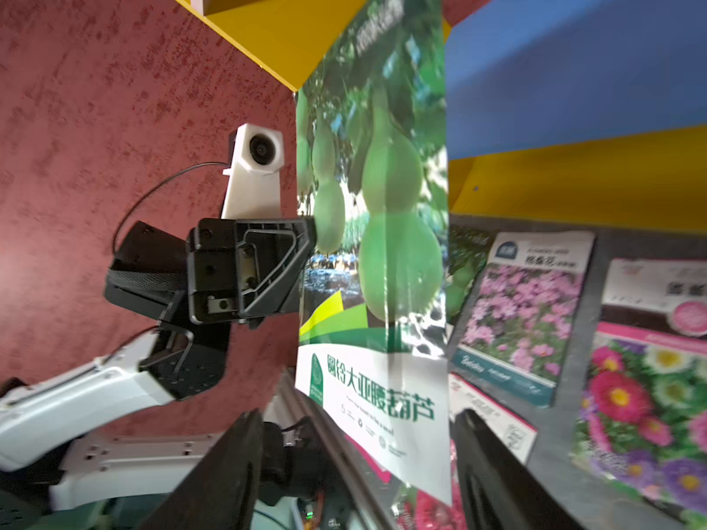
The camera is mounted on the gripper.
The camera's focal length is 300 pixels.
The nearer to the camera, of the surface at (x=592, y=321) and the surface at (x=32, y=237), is the surface at (x=592, y=321).
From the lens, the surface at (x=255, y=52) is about 32 centimeters away.
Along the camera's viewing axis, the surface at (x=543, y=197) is 35 centimeters out.
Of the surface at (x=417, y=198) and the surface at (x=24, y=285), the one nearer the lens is the surface at (x=417, y=198).
